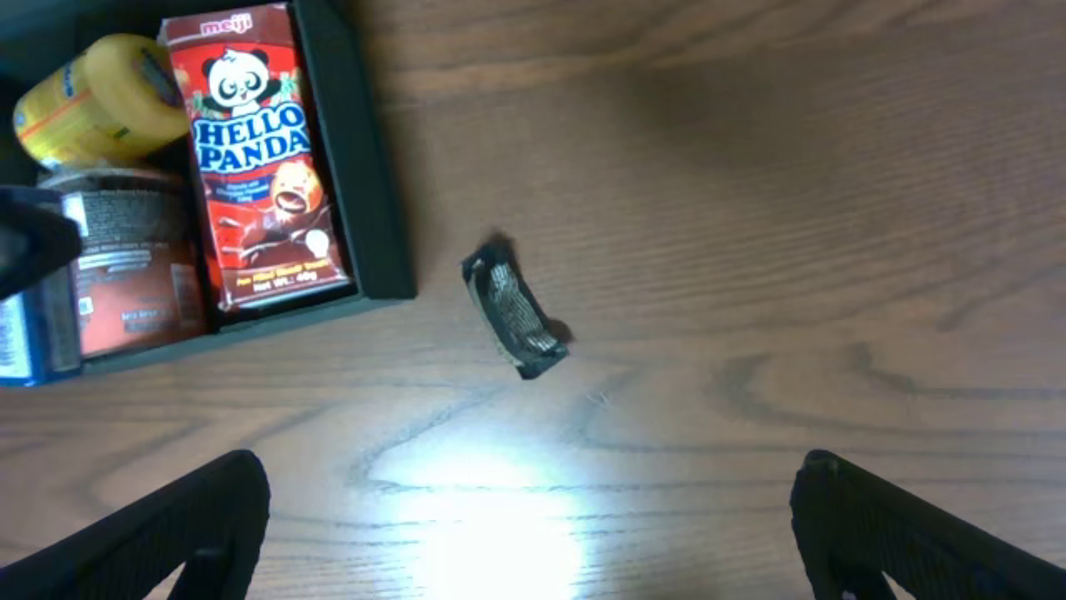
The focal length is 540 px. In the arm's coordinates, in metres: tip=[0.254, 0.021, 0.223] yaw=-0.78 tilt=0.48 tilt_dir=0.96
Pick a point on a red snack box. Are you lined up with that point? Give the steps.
Red snack box: at (235, 57)
Where the gripper would land: (562, 371)
Offset right in the picture ≈ -0.152 m
Offset up in the picture ≈ 0.155 m
Picture right, in the arm's axes = (cos(yaw), sin(yaw)) = (cos(-0.78), sin(-0.78)) = (0.711, -0.703)
Picture up, in the arm's axes = (-sin(yaw), cos(yaw)) = (0.703, 0.711)
Move = offset right * picture right + offset up * picture up = -0.152 * (0.711, -0.703) + 0.155 * (0.703, 0.711) = (0.001, 0.217) m
Goal = tip + move = (0.254, 0.021) + (0.001, 0.217) = (0.255, 0.238) m
Length of the move = sqrt(0.001^2 + 0.217^2) = 0.217 m
Lined up (within 0.02 m)? 0.217 >= 0.02, so no
